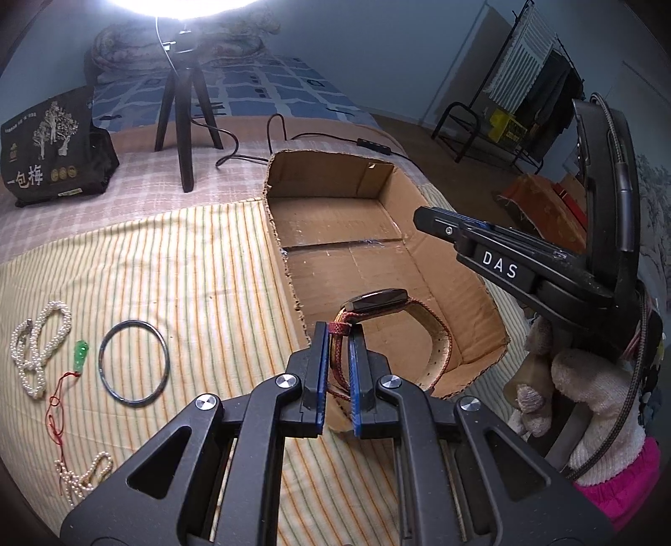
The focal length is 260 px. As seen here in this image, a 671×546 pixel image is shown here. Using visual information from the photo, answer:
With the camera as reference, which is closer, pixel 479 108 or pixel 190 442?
pixel 190 442

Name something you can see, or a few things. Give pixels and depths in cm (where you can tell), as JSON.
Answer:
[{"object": "open cardboard box", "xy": [331, 177], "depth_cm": 30.0}, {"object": "metal bangle", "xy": [134, 363]}, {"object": "pearl bracelet", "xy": [86, 478]}, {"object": "wristwatch", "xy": [377, 299], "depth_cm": 11.6}, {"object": "pearl necklace", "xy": [37, 348]}]

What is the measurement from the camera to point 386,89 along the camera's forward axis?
1529mm

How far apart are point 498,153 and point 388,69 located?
154.4 centimetres

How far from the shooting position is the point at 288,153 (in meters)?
0.256

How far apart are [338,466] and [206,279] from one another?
0.191 m

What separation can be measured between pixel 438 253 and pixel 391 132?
5.044 ft

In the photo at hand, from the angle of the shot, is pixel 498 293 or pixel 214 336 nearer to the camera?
pixel 214 336

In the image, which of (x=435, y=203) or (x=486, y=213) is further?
(x=486, y=213)

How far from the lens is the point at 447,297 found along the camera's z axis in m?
0.258

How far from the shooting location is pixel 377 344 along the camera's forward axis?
0.218 m

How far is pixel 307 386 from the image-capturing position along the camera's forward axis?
7.5 centimetres

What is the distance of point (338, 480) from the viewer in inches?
5.69

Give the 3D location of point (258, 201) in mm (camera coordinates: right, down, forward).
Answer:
(-92, -75, 290)

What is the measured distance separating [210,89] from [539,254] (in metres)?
0.796

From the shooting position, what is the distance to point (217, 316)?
0.196 meters

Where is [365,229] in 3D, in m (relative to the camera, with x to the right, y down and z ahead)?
(0.034, -0.042, 0.301)

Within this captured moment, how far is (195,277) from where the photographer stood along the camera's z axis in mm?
209
